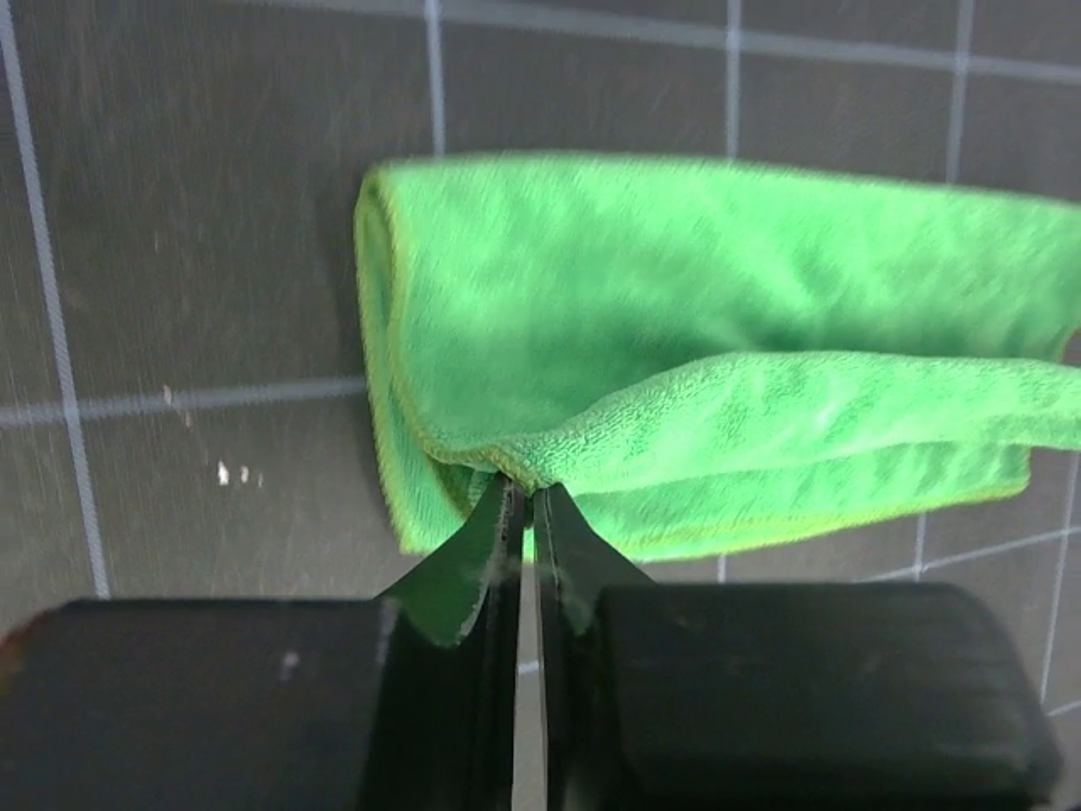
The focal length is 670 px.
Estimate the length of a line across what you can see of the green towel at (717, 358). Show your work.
Real size: about 13.7 cm
Endpoints: (717, 161), (717, 551)
Size in the image = 551 - 161 = 390 px
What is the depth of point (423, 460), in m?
0.20
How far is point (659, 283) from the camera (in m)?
0.21
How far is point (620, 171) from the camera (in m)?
0.19
